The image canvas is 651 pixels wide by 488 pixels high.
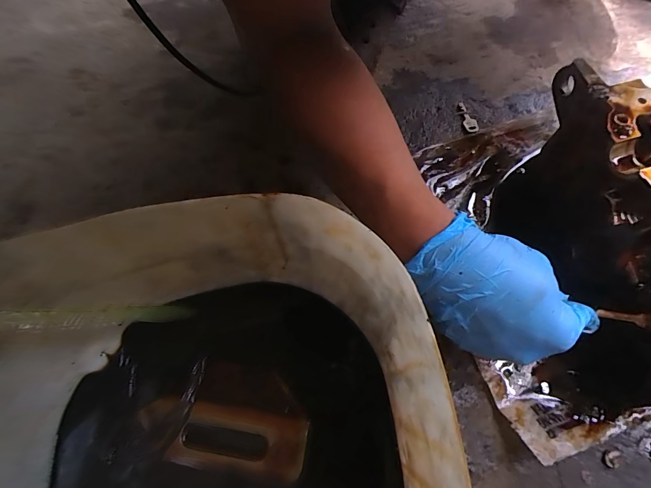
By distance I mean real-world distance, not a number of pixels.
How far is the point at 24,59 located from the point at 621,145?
704 millimetres

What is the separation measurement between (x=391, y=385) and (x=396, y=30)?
1.505 feet

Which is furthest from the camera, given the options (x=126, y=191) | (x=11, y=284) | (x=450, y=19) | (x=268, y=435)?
(x=450, y=19)

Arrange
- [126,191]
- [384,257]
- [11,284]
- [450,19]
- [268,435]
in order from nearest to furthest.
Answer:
[384,257], [11,284], [268,435], [126,191], [450,19]

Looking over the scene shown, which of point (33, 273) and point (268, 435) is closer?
point (33, 273)

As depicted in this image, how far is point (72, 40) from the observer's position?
447mm

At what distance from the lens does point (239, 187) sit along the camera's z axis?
14.87 inches

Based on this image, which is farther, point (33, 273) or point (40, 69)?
point (40, 69)

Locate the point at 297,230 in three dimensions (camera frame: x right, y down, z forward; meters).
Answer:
(-0.019, -0.009, 0.228)

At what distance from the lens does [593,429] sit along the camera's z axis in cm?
27.4

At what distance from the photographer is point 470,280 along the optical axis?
208 millimetres

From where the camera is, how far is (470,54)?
0.432m

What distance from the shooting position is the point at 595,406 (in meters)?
0.282

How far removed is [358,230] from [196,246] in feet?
0.408

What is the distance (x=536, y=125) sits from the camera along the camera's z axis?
1.283 feet

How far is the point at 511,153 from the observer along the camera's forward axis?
380 mm

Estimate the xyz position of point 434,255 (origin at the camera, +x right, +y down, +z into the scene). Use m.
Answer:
(0.069, 0.007, 0.211)

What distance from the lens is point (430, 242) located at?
0.683 ft

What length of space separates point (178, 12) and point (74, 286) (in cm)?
45.4

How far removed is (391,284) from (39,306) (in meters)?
0.245

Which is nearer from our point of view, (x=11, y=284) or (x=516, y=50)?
(x=11, y=284)

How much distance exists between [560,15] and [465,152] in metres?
0.269

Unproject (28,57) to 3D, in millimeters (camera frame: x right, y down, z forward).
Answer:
(-427, -268, 480)
